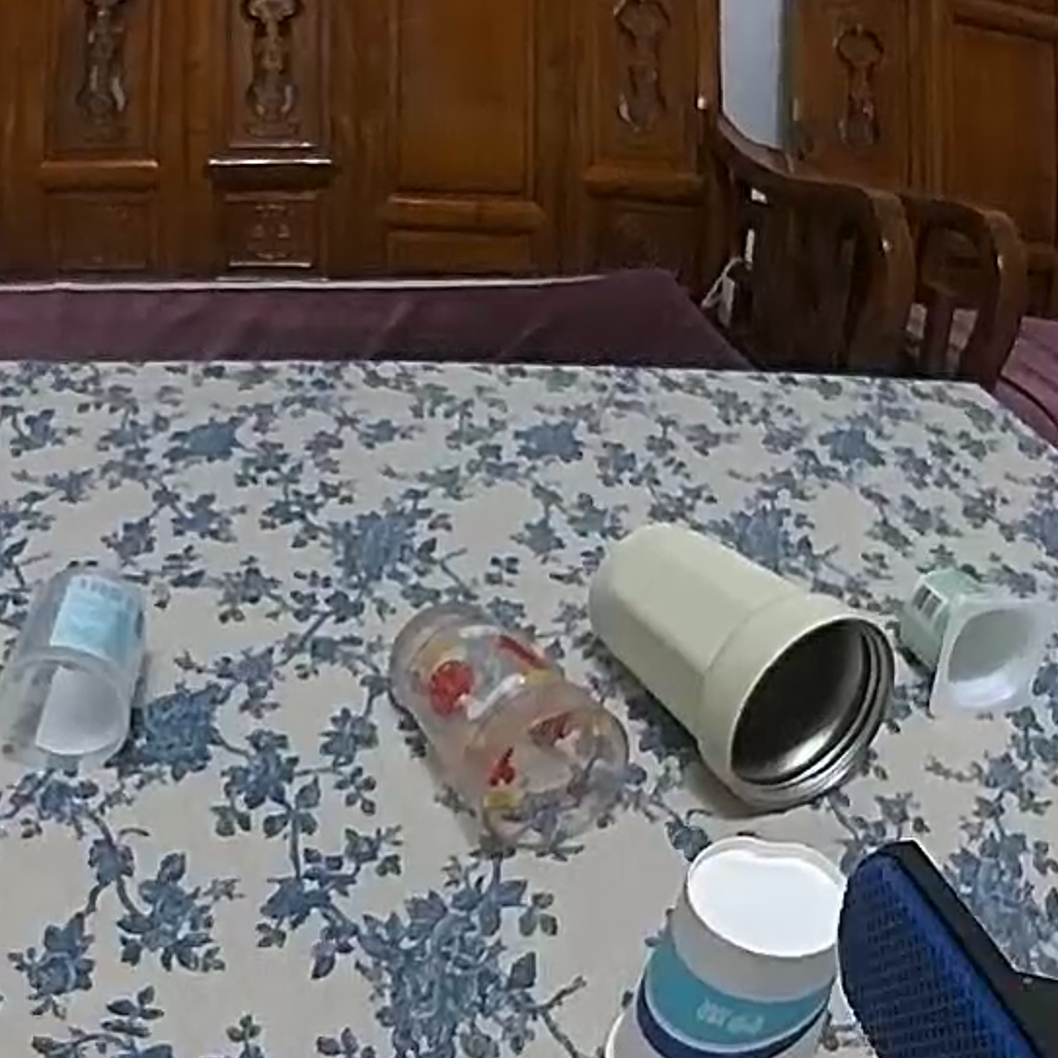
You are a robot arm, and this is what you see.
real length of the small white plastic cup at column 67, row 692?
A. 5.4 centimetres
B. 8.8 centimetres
B.
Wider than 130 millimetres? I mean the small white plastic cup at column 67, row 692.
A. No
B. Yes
A.
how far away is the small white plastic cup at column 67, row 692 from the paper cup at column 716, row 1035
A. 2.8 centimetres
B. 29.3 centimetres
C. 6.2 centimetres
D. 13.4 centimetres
B.
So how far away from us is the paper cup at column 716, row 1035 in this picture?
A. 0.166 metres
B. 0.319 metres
B.
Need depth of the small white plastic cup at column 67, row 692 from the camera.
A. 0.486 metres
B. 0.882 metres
A.
